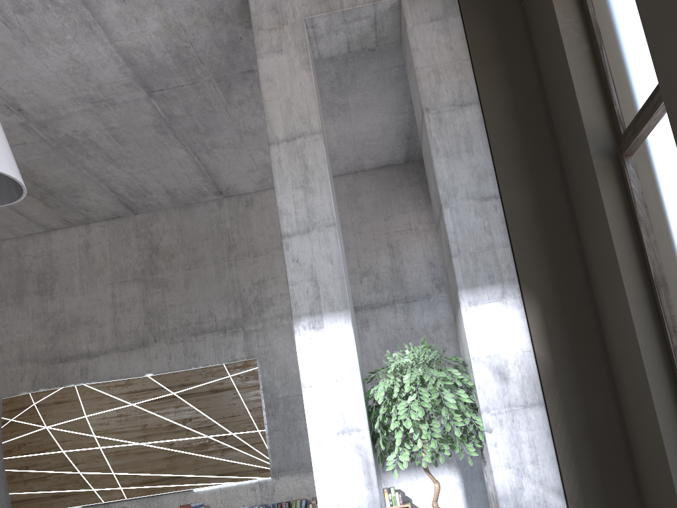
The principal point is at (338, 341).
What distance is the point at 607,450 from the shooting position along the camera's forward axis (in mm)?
3632

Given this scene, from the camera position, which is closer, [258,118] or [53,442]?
[258,118]

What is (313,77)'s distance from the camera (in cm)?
434

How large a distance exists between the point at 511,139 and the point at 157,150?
13.7ft

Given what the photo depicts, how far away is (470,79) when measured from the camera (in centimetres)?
417

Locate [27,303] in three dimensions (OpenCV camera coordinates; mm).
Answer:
(-4296, -526, 8007)

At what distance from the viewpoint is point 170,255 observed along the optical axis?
7.89m

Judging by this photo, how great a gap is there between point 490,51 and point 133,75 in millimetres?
3200

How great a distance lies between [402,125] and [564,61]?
132 inches

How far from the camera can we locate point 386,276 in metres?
7.51

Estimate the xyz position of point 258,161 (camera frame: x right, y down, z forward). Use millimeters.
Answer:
(-990, -2213, 7143)

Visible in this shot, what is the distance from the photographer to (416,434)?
3669mm

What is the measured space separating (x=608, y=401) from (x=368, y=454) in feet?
5.14

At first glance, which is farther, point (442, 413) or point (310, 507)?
point (310, 507)

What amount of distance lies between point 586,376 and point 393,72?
3744 millimetres

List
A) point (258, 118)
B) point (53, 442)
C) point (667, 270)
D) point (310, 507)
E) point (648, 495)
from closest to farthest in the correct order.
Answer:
point (667, 270)
point (648, 495)
point (258, 118)
point (310, 507)
point (53, 442)

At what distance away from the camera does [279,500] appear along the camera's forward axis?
7169 millimetres

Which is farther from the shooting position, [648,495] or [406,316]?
[406,316]

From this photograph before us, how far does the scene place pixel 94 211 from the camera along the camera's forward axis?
7.80 meters

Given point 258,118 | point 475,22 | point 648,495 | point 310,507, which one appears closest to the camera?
point 648,495

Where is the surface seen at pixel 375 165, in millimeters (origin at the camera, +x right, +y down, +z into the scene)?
(486, -2334, 7677)

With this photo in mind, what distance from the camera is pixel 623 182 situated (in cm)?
340

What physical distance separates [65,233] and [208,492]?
13.6 ft
